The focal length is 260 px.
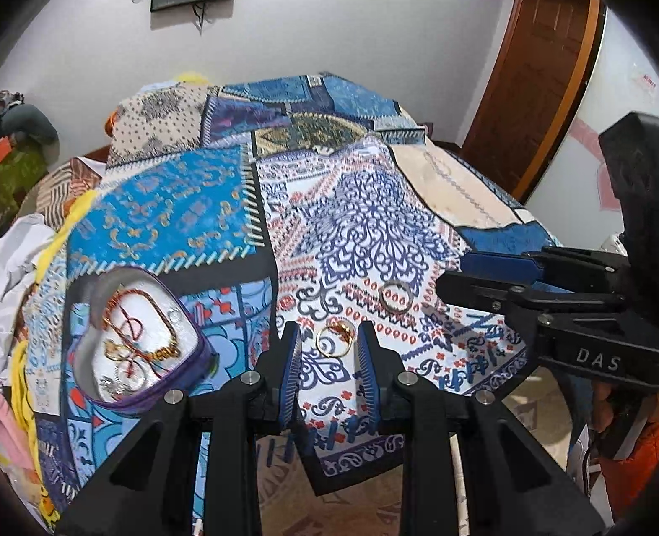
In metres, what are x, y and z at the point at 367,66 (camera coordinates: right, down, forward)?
(0.232, -1.217, 1.203)

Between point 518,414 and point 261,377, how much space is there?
0.13 m

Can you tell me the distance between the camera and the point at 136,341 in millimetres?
126

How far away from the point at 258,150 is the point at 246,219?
188 mm

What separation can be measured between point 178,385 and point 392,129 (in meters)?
0.62

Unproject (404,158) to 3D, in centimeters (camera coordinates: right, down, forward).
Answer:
(9.6, -14.0, 29.9)

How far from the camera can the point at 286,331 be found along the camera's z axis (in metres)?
0.11

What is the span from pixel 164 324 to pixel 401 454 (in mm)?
154

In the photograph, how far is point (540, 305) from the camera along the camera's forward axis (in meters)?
0.08

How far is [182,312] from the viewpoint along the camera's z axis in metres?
0.14

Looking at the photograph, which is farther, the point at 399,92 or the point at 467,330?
the point at 399,92

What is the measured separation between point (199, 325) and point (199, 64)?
4.585 feet

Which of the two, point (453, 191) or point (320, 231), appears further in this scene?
point (453, 191)

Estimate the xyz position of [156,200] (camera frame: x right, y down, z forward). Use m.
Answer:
(-0.189, -0.073, 0.228)

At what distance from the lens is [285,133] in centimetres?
39.0

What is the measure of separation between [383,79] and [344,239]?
5.475 ft

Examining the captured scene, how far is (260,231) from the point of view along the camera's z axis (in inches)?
9.16

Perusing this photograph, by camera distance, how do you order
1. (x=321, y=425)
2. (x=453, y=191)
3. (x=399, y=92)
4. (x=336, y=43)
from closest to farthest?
(x=321, y=425) → (x=453, y=191) → (x=336, y=43) → (x=399, y=92)

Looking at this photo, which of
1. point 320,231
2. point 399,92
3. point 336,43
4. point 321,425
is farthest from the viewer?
point 399,92

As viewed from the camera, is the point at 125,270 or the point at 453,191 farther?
the point at 453,191

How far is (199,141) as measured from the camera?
430 millimetres

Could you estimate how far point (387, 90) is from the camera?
4.515 ft

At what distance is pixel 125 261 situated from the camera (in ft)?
0.58
